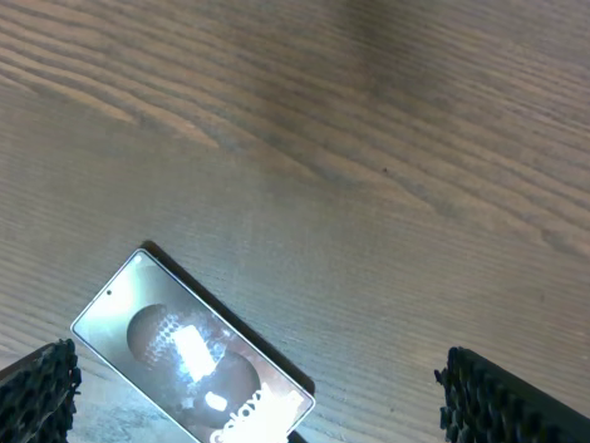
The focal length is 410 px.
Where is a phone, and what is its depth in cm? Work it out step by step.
Position in the image: (147, 325)
Edge pixels: (158, 406), (229, 325)
Span in pixels = sqrt((229 - 158)^2 + (406 - 325)^2) = 108 px
Real span: about 7.7 cm
Depth = focal length * real span / span in pixels = 410 * 7.7 / 108 = 29.2 cm
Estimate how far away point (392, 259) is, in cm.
29.1
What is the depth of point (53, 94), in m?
0.284
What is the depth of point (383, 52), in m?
0.289
